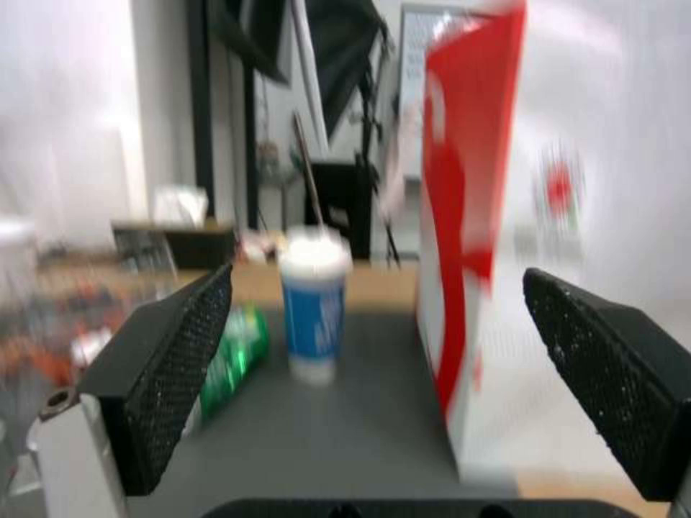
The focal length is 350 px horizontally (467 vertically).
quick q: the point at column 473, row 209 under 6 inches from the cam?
No.
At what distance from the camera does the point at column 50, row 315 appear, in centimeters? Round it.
46 centimeters.
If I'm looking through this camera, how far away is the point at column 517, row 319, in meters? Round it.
0.28 meters.
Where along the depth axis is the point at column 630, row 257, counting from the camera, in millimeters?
266 millimeters.
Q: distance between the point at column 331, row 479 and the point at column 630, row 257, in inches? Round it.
11 inches.
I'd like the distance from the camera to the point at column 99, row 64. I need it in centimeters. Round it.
77 centimeters.
